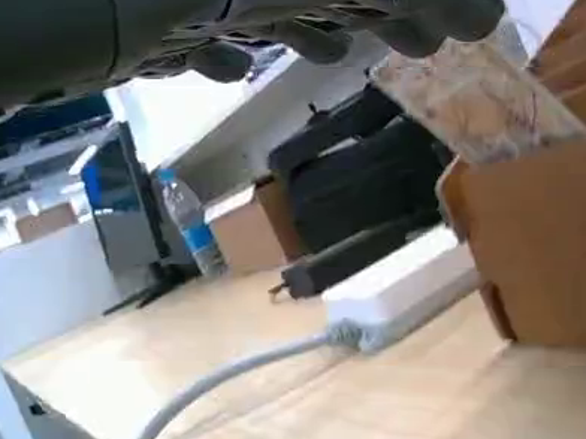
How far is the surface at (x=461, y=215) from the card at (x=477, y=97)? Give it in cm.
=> 5.6
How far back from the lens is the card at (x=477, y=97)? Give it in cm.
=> 21.3
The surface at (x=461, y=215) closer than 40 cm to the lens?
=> Yes.
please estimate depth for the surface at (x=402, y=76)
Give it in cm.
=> 22.8
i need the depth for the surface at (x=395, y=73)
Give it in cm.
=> 23.0
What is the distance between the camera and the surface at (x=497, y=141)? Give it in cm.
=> 22.5
